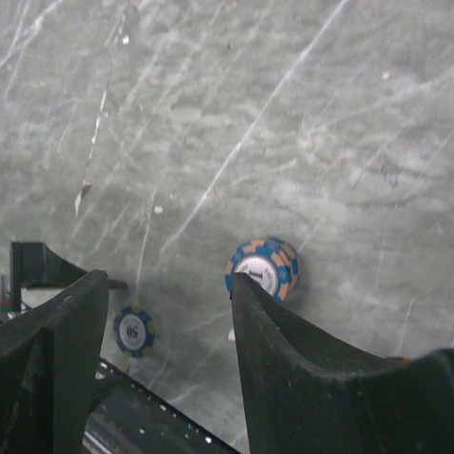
Which direction and how far sideways to align the fingertips with the poker chip at pixel (135, 333) in cm?
3.2 cm to the left
If the gripper moves 4 cm in the direction it points, is it still short of the poker chip at pixel (135, 333), or not?
Yes
